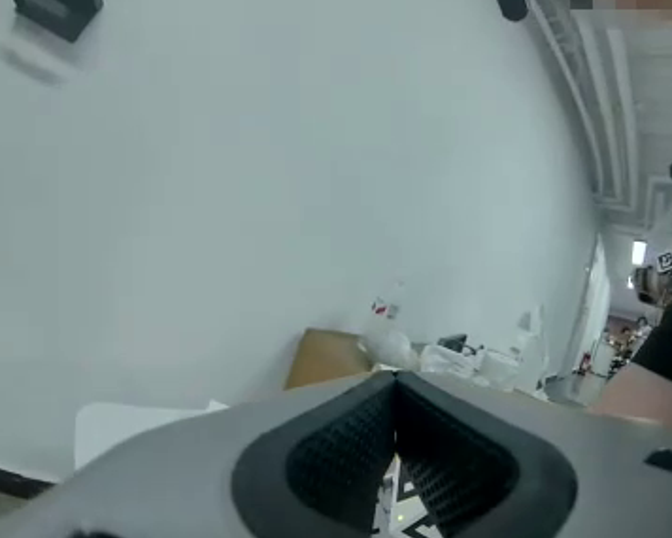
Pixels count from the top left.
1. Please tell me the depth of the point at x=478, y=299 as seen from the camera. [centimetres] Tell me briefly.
124.7 cm, roughly.
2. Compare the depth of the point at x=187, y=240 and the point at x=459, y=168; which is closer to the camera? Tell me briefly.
The point at x=187, y=240.
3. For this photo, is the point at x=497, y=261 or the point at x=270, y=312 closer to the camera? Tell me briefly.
It's the point at x=270, y=312.
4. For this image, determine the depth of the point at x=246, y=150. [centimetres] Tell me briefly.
59.3 cm, roughly.
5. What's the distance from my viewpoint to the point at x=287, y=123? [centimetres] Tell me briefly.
The depth is 62.1 cm.
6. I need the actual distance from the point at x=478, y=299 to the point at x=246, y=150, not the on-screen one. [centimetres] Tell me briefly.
They're about 116.4 cm apart.
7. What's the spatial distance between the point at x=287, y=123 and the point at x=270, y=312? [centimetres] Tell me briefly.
45.4 cm or so.
